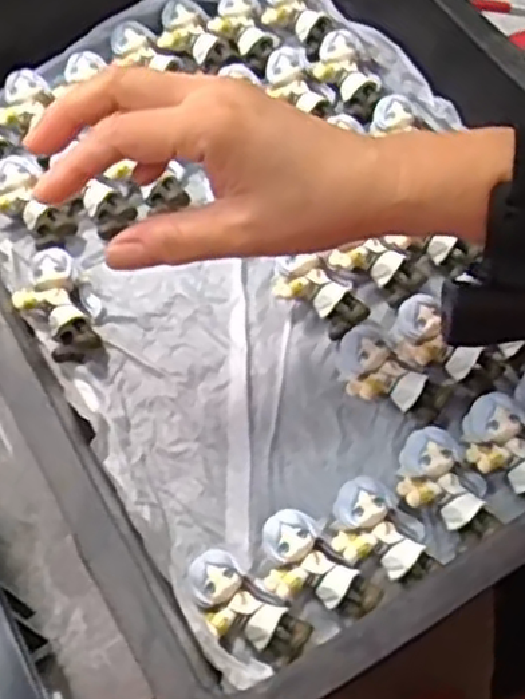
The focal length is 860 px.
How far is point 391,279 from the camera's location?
19.14 inches

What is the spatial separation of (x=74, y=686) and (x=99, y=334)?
187 millimetres

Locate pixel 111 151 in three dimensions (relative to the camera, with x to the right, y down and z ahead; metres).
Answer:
(-0.058, -0.077, 0.349)

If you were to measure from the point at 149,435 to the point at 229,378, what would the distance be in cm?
5.2

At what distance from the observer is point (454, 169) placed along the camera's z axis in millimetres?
355

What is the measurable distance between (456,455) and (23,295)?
247mm

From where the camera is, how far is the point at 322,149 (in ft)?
1.168

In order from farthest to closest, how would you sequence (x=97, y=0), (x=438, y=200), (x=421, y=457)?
(x=97, y=0)
(x=421, y=457)
(x=438, y=200)

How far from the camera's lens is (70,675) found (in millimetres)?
407

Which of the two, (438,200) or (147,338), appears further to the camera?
(147,338)

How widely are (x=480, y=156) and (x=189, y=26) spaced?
28.8cm

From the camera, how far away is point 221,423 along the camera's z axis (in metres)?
0.457

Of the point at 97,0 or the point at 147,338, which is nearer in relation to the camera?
the point at 147,338

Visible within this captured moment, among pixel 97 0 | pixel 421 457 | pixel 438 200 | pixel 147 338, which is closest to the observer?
pixel 438 200

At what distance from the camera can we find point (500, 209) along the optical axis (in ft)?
1.159

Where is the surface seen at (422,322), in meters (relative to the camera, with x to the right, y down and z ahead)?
(0.086, -0.014, 0.453)

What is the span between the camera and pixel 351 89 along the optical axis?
1.801 ft

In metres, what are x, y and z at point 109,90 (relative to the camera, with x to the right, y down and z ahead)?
(-0.060, -0.104, 0.360)

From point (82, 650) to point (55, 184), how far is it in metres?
0.215

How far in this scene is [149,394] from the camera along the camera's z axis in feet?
1.536

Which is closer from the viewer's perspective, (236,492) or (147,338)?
(236,492)

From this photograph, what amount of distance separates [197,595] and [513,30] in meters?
0.436

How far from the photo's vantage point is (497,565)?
32.4cm
